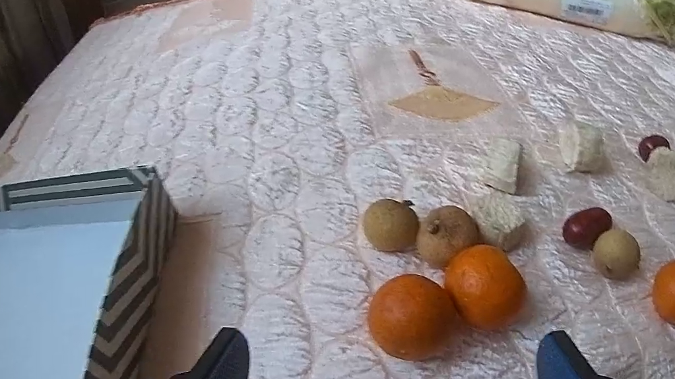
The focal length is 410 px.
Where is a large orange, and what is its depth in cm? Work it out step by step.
Location: (487, 288)
Endpoints: (464, 250), (508, 324)
Size in pixels = sqrt((508 - 464)**2 + (324 - 250)**2) = 86 px
Physical size ~ 3.3 cm
Distance from the camera = focal length * physical size / size in pixels = 410 * 3.3 / 86 = 15.7 cm
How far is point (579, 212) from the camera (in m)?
0.191
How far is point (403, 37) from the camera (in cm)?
33.6
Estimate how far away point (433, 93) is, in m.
0.277
